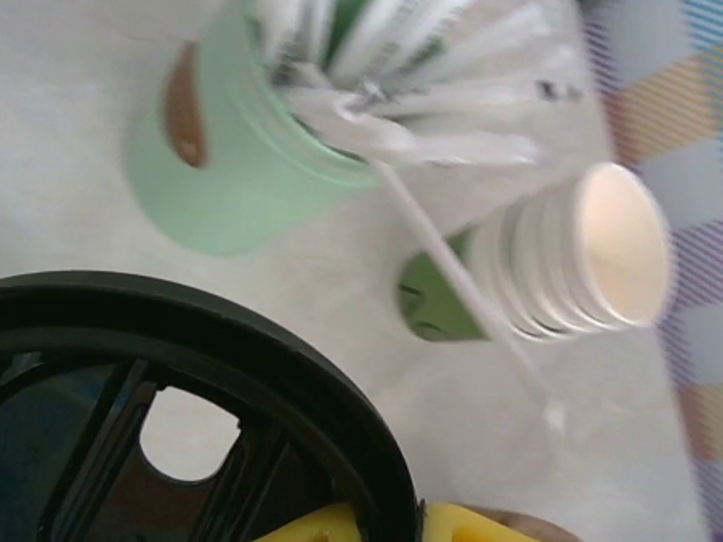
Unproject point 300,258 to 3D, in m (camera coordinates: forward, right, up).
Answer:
(0.414, -0.039, 0.007)

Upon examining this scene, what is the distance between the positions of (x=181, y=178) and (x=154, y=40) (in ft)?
0.407

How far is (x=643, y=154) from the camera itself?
71.4 centimetres

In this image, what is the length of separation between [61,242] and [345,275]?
0.578ft

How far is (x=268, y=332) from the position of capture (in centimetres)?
7.7

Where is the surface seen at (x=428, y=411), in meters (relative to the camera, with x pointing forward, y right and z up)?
(0.448, 0.049, -0.101)

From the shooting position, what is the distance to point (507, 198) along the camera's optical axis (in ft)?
1.792

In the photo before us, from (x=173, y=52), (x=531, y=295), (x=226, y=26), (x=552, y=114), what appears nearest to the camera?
(x=226, y=26)

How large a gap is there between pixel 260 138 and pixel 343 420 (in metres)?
0.198

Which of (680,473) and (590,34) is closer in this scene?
(680,473)

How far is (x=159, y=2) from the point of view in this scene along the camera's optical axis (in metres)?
0.396

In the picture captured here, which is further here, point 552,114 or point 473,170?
point 552,114

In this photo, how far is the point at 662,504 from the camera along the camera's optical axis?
0.590 meters

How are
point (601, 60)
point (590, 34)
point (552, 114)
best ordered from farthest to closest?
point (601, 60), point (590, 34), point (552, 114)

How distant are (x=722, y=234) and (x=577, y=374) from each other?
253 millimetres

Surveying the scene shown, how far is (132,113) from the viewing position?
0.371 metres

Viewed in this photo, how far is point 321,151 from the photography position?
9.90 inches

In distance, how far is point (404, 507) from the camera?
0.080 m

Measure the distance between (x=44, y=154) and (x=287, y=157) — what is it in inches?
6.19

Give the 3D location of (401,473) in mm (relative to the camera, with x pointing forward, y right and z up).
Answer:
(79, 5, -26)

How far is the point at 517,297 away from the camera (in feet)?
1.112

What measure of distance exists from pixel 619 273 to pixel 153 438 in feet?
0.886

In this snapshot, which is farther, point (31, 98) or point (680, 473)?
point (680, 473)
